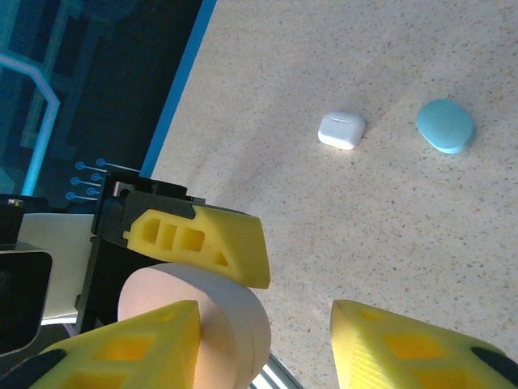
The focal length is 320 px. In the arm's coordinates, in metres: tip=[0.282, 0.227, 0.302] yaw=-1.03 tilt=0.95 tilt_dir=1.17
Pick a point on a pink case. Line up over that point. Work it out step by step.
Pink case: pixel (231, 312)
Spot straight below the gripper: (453, 288)
Gap right in the image ~ -0.009 m
Gap up in the image ~ 0.000 m
Image right, in the arm's axes = (cos(yaw), sin(yaw)) = (cos(-1.03), sin(-1.03)) = (0.515, -0.857)
Image up, in the arm's axes = (-sin(yaw), cos(yaw)) = (0.857, 0.515)
Move = gap right * image right + gap up * image up = -0.009 * (0.515, -0.857) + 0.000 * (0.857, 0.515) = (-0.005, 0.008) m
Target = tip + move = (0.282, 0.227) + (-0.005, 0.008) = (0.277, 0.235) m
Distance to move = sqrt((-0.005)**2 + 0.008**2) = 0.009 m
Lined up before the move (within 0.02 m)? 0.009 < 0.02, so yes
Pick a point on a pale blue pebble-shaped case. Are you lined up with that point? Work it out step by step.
Pale blue pebble-shaped case: pixel (444, 126)
Spot straight below the gripper: (453, 288)
Gap right in the image ~ 0.020 m, after correcting for the viewing angle (in raw pixels, the point is left of the landing spot)
Gap up in the image ~ 0.156 m
Image right, in the arm's axes = (cos(yaw), sin(yaw)) = (cos(-1.03), sin(-1.03)) = (0.515, -0.857)
Image up, in the arm's axes = (-sin(yaw), cos(yaw)) = (0.857, 0.515)
Move = gap right * image right + gap up * image up = 0.020 * (0.515, -0.857) + 0.156 * (0.857, 0.515) = (0.144, 0.063) m
Target = tip + move = (0.282, 0.227) + (0.144, 0.063) = (0.426, 0.290) m
Distance to move = sqrt(0.144**2 + 0.063**2) = 0.157 m
Lined up (within 0.02 m)? 0.157 >= 0.02, so no
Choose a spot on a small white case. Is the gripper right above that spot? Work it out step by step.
Small white case: pixel (341, 130)
Spot straight below the gripper: (453, 288)
Gap right in the image ~ -0.093 m
Gap up in the image ~ 0.191 m
Image right, in the arm's axes = (cos(yaw), sin(yaw)) = (cos(-1.03), sin(-1.03)) = (0.515, -0.857)
Image up, in the arm's axes = (-sin(yaw), cos(yaw)) = (0.857, 0.515)
Move = gap right * image right + gap up * image up = -0.093 * (0.515, -0.857) + 0.191 * (0.857, 0.515) = (0.116, 0.178) m
Target = tip + move = (0.282, 0.227) + (0.116, 0.178) = (0.398, 0.405) m
Distance to move = sqrt(0.116**2 + 0.178**2) = 0.212 m
Lined up (within 0.02 m)? 0.212 >= 0.02, so no
